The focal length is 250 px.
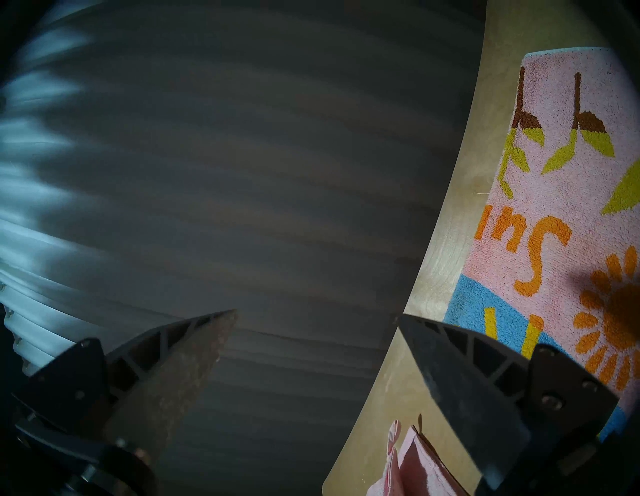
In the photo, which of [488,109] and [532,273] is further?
[488,109]

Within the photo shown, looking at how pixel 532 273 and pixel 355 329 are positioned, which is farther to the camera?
pixel 355 329

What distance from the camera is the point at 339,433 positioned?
128.5 centimetres

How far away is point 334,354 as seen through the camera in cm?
111.0

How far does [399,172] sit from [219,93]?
677 mm

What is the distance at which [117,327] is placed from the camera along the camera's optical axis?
3.350 ft

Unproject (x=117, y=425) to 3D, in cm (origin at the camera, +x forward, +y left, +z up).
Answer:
(4.3, 4.6, -4.1)

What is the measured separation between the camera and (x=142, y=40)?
2.174ft

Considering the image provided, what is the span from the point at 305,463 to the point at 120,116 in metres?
2.078

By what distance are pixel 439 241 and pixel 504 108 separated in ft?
0.661

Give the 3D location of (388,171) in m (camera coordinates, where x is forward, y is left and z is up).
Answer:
(0.861, -0.261, 0.268)

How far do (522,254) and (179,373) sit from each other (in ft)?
0.926

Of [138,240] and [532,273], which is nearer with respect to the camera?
[532,273]

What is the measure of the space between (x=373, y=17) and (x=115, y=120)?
3.213ft

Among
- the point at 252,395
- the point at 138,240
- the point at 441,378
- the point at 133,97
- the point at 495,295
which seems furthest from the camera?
the point at 252,395

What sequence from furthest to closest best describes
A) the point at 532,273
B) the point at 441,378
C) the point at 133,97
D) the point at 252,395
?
the point at 252,395 → the point at 133,97 → the point at 532,273 → the point at 441,378

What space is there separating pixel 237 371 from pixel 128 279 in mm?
648

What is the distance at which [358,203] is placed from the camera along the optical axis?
0.896 meters

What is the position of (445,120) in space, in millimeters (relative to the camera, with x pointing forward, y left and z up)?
(809, -462, 450)

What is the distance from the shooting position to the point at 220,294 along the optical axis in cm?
99.1

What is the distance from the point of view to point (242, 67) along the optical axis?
0.722 m

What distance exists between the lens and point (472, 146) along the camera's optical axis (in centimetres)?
32.1

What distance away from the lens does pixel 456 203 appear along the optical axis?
0.340m
